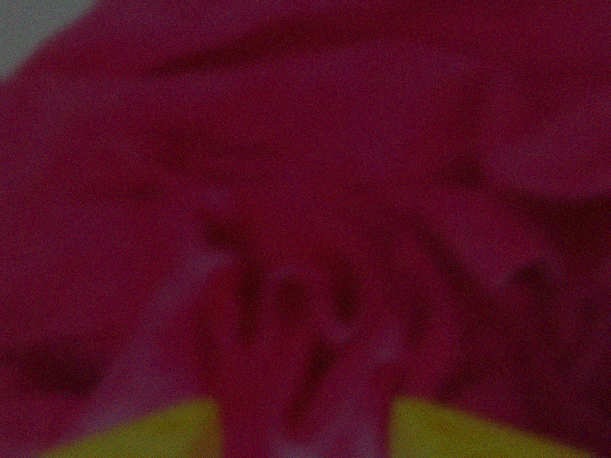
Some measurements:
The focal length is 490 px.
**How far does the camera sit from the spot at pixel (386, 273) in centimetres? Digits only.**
16.7

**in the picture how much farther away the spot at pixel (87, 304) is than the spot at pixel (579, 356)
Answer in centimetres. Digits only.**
3.2

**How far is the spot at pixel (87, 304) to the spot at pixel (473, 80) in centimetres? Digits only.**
16.6

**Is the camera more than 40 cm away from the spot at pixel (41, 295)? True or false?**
False.

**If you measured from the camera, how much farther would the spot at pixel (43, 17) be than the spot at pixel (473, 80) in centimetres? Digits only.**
4.7

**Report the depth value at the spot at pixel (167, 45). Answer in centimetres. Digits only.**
16.6

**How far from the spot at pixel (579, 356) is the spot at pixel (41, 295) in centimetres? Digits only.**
20.6

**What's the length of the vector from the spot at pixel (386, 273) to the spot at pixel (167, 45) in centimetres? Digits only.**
10.9

